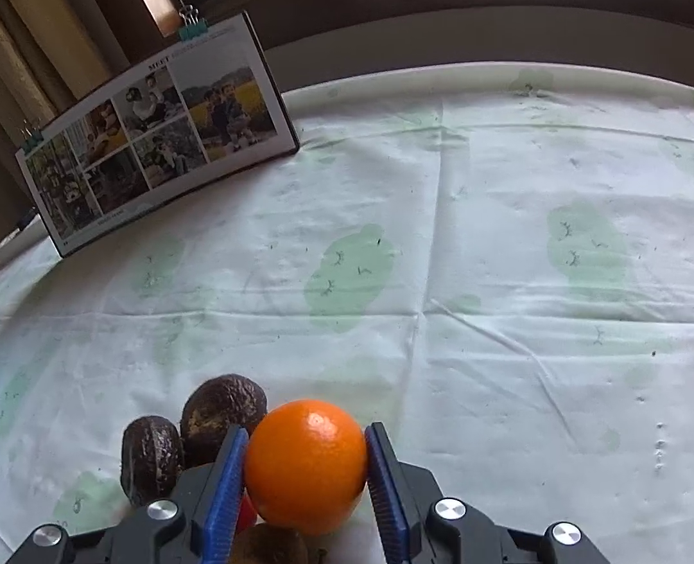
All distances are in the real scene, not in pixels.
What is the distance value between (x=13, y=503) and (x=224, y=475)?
0.195 m

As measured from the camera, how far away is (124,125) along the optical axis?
1.028 ft

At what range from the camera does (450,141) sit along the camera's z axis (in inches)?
10.70

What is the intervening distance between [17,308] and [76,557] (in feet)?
1.355

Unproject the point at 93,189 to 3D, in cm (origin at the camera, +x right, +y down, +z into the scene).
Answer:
(-25.4, -10.3, 33.6)

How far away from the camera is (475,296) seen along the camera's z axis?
0.548 ft

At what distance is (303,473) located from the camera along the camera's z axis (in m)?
0.092

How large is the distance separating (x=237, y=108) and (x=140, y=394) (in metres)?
0.256

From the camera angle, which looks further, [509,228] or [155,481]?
[509,228]

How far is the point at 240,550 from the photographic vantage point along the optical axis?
9.3 cm

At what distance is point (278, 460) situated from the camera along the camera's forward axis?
0.094m

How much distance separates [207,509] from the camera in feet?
0.227

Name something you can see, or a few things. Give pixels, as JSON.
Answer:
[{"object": "red tomato", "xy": [246, 512]}]

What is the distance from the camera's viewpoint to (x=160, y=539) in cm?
5.8

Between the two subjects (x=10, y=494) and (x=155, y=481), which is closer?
(x=155, y=481)

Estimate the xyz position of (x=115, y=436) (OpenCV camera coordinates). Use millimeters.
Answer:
(-116, 75, 162)

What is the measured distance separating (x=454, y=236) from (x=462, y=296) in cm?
4.2
